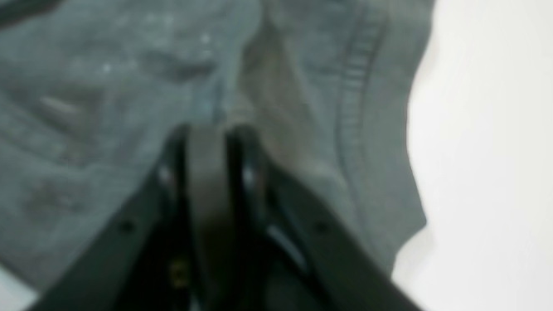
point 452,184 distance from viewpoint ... 17.8 centimeters
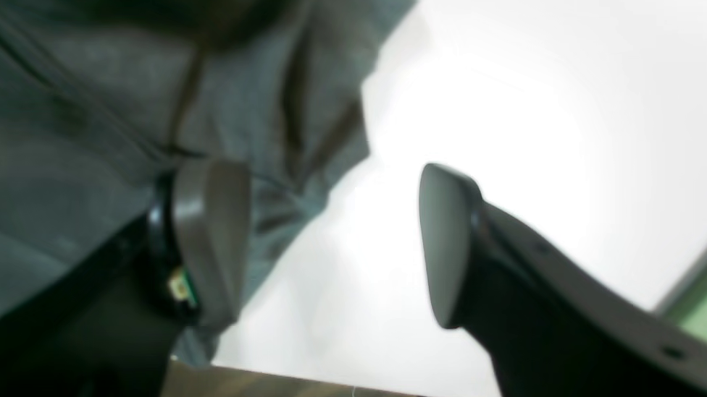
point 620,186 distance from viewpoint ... 17.1 centimeters
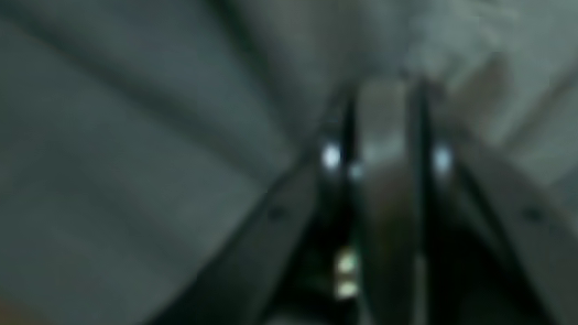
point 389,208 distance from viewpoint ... 9.2 centimeters
